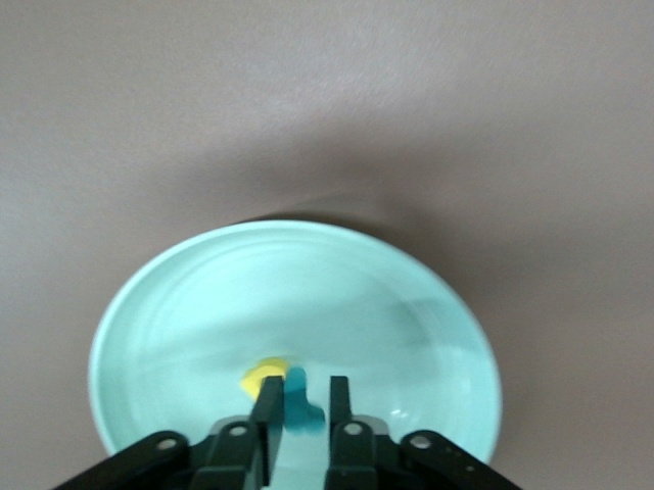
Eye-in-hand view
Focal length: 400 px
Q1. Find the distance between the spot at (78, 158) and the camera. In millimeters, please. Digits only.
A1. 185

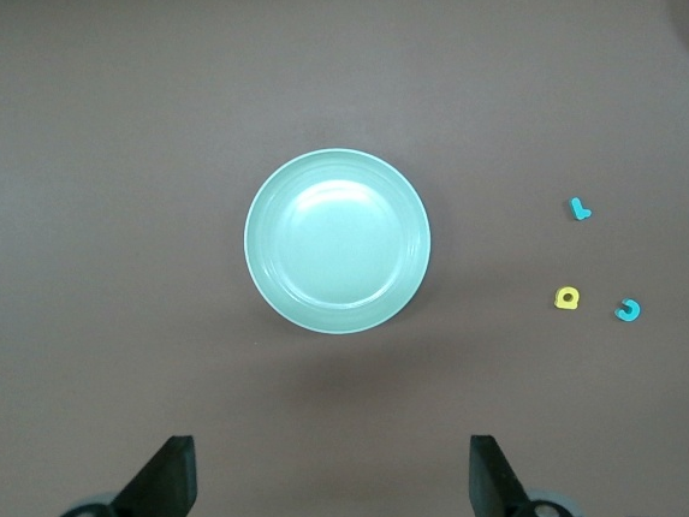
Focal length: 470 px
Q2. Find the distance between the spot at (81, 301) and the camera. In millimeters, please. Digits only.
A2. 538

